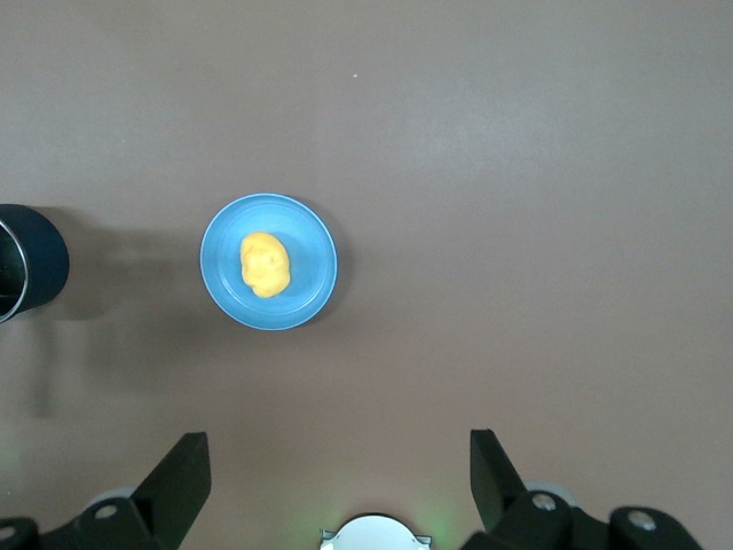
At which pixel can you see a potato, and how far away, in cm? If it isn't there, say 'null'.
Answer: column 266, row 266, 59.6 cm
Measured from the camera, is the spot at pixel column 33, row 471 farther than the spot at pixel column 45, row 233?
Answer: yep
What is the distance between the camera and the spot at pixel column 92, row 171?
Answer: 64.1 cm
